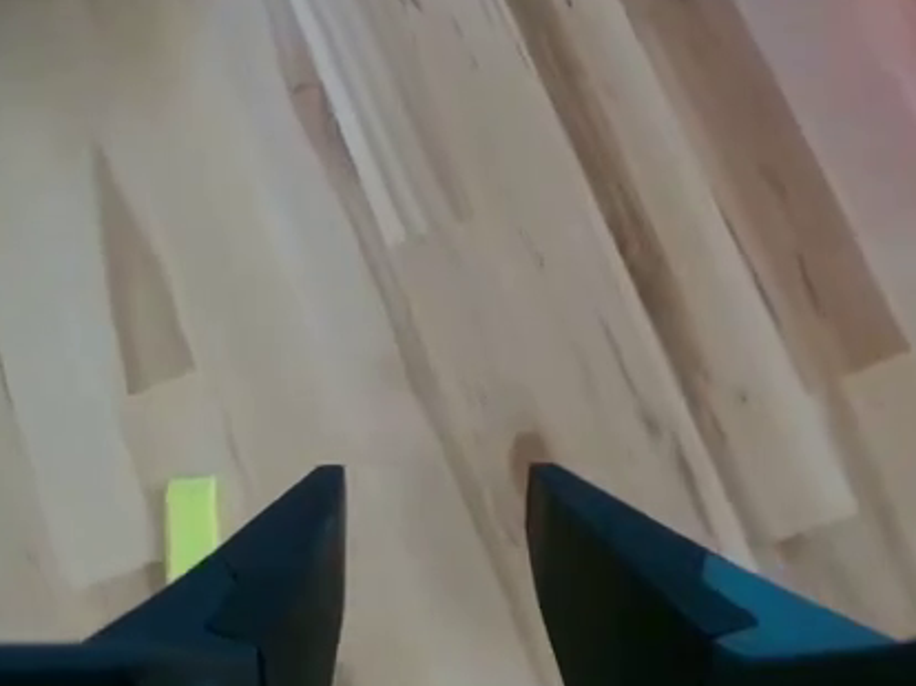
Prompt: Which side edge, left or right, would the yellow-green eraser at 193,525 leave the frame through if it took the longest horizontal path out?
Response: right

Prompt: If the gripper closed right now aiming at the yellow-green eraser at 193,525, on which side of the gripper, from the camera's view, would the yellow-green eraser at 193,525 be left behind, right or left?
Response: left

